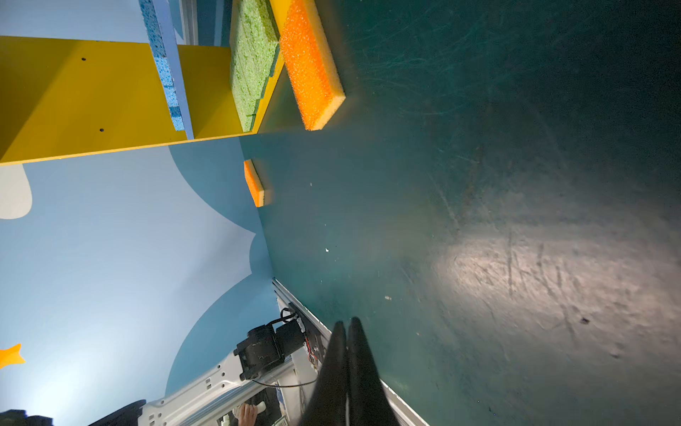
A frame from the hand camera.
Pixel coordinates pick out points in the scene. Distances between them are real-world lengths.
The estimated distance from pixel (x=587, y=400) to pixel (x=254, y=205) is 85.9 centimetres.
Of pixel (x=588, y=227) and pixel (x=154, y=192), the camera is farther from pixel (x=154, y=192).
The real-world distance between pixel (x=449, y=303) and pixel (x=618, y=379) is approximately 8.9 centimetres.
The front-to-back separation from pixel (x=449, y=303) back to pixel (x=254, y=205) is 66.6 centimetres.
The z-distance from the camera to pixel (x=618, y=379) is 11.5 centimetres.
